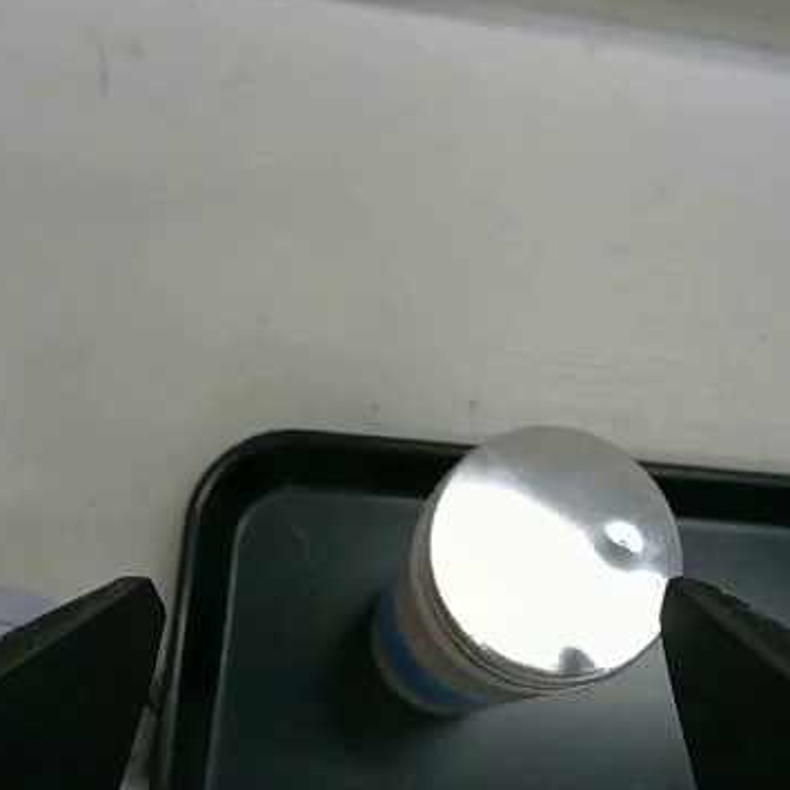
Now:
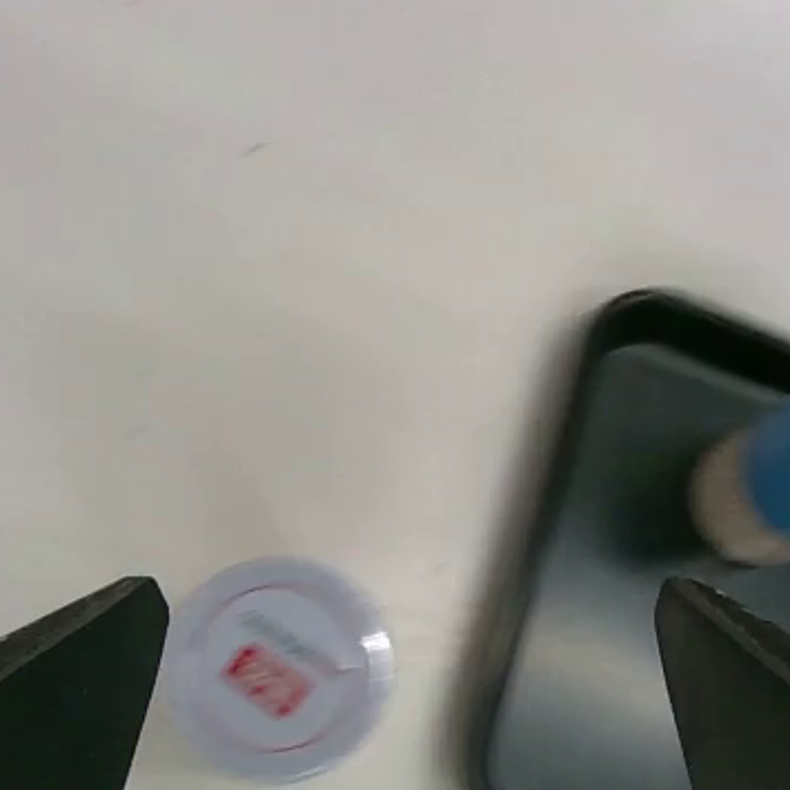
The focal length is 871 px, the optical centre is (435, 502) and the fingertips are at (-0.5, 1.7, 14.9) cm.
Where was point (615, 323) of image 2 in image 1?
[211, 501]
